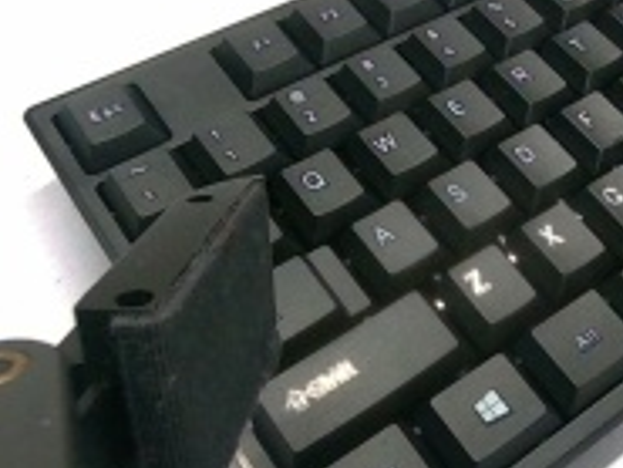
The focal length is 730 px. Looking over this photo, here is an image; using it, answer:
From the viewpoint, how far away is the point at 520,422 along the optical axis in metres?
0.12

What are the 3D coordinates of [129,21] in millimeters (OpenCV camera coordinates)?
(-48, -57, 215)

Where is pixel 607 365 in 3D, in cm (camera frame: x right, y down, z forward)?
(5.5, 2.4, 12.8)

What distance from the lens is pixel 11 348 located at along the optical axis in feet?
0.27

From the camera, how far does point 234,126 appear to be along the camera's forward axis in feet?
0.54

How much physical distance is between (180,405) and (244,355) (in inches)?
0.76

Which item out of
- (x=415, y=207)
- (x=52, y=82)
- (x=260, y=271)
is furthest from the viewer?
(x=52, y=82)

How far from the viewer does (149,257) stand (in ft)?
0.28

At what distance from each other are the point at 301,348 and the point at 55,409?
6.9 cm

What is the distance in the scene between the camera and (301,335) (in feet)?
0.45

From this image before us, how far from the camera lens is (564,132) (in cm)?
16.1

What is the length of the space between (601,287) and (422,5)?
86mm

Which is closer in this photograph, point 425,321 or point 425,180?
point 425,321

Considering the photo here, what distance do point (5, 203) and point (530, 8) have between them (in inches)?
5.24

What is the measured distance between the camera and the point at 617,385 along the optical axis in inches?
5.09

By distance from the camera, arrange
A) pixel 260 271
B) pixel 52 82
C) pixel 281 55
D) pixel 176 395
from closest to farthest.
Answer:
1. pixel 176 395
2. pixel 260 271
3. pixel 281 55
4. pixel 52 82

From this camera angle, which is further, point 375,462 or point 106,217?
point 106,217

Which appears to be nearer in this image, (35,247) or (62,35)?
(35,247)

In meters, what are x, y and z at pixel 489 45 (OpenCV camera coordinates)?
(0.044, -0.046, 0.179)

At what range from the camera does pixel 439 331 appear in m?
0.13

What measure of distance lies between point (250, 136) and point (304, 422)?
0.214ft

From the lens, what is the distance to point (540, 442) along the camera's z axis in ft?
0.41

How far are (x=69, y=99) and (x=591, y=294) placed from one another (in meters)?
0.12
